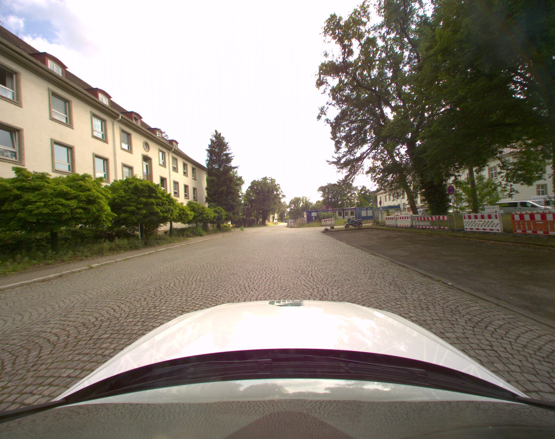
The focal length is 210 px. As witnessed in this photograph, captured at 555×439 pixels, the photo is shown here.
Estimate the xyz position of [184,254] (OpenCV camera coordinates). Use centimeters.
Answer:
(-476, 178, 1107)

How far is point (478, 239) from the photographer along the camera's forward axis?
9.85 m

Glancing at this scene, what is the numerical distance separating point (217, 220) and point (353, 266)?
29.2 meters

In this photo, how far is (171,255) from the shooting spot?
11.3 meters

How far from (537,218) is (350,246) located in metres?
7.61

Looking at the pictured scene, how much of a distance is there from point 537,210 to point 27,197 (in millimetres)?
21467

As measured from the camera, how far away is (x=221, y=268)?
6.95 metres

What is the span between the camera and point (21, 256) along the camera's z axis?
955 cm

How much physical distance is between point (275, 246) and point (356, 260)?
591cm

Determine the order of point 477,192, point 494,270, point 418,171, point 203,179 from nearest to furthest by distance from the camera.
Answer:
point 494,270, point 418,171, point 477,192, point 203,179

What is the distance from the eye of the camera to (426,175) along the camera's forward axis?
1667cm

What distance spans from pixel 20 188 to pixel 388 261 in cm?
1502

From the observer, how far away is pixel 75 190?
35.4 ft

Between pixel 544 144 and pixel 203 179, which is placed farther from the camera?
pixel 203 179

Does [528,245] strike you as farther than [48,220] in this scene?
No

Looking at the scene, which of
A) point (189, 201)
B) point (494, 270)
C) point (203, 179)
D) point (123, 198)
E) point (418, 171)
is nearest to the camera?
point (494, 270)

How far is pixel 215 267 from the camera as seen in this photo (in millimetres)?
7104

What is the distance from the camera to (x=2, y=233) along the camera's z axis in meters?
11.4

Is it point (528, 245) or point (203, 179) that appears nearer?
point (528, 245)

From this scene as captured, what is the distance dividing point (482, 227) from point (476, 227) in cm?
43

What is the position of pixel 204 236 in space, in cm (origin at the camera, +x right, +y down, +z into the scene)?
(-941, 213, 2769)

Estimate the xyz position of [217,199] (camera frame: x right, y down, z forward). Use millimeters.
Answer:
(-10330, -3493, 36872)

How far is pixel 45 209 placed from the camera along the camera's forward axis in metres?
9.45
